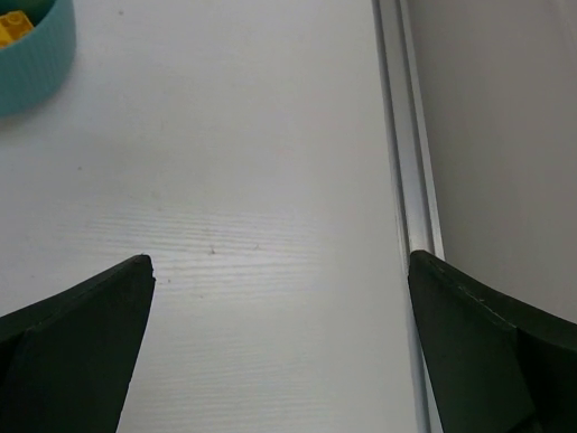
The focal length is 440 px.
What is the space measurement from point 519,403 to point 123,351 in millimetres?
98

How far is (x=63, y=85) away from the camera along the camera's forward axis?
0.361m

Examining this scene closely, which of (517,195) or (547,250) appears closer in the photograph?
(547,250)

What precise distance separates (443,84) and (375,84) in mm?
91

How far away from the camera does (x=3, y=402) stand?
7.5 cm

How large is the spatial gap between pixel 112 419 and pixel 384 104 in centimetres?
42.5

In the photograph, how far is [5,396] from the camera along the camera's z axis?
7.5cm

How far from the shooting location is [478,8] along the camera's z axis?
0.460 meters

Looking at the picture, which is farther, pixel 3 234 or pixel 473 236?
pixel 473 236

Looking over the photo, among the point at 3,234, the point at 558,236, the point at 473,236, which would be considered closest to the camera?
the point at 3,234

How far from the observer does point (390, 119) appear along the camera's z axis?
47.6 centimetres

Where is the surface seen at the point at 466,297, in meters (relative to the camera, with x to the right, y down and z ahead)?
(0.040, 0.018, 0.099)

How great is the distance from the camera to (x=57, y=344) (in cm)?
9.1

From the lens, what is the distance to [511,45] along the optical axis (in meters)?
0.414

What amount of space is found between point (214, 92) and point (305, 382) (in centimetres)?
26.5

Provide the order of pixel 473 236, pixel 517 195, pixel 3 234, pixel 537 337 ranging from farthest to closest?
pixel 473 236 → pixel 517 195 → pixel 3 234 → pixel 537 337

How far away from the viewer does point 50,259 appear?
12.84 inches

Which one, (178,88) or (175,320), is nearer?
(175,320)

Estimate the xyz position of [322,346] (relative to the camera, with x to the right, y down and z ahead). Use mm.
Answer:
(28, 109, 375)

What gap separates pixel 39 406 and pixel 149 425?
0.871 ft

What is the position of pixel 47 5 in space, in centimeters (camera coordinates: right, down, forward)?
(-15.7, -13.8, 28.5)

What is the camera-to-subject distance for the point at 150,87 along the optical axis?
38.6cm

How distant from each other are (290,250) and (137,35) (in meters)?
0.237
